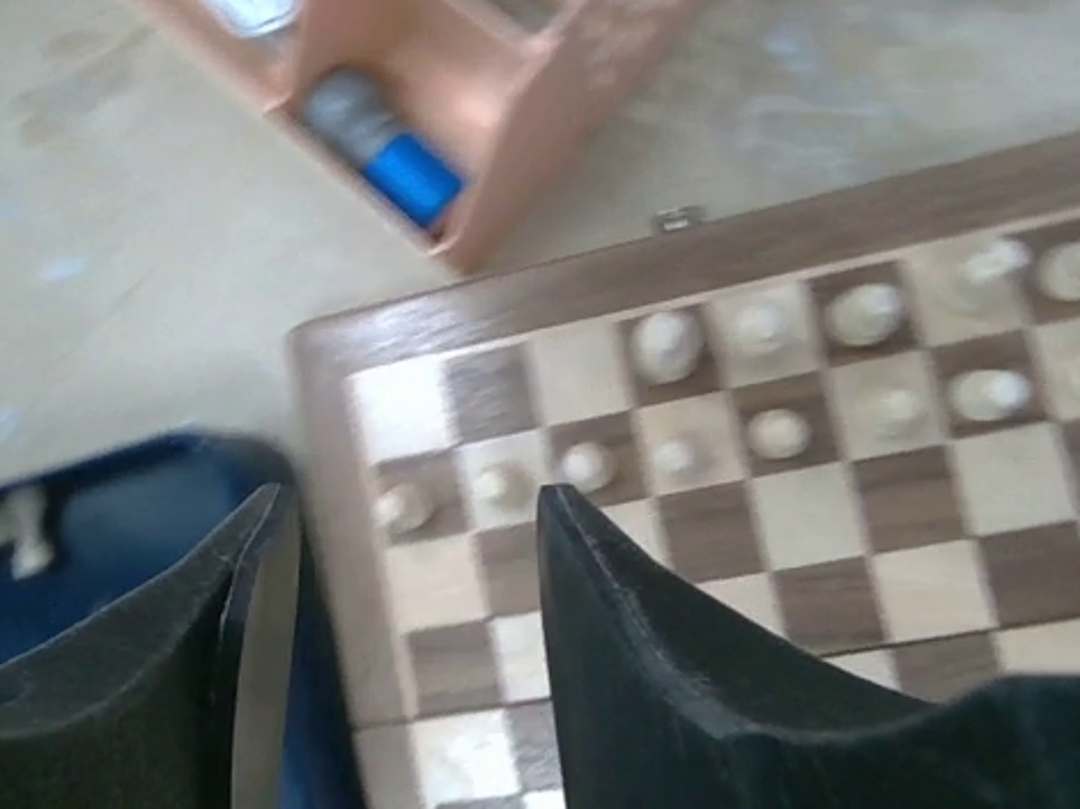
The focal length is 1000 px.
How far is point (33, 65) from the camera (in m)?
0.425
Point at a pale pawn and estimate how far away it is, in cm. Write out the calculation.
Location: (865, 313)
Opposite edges: (828, 314), (901, 314)
Apparent size = 901 - 828 = 73 px
Actual size ≈ 2.2 cm
Depth = focal length × actual size / apparent size = 1000 × 2.2 / 73 = 30.1 cm
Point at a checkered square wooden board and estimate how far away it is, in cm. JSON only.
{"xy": [966, 550], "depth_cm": 30.3}
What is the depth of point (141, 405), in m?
0.402
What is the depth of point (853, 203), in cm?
31.9
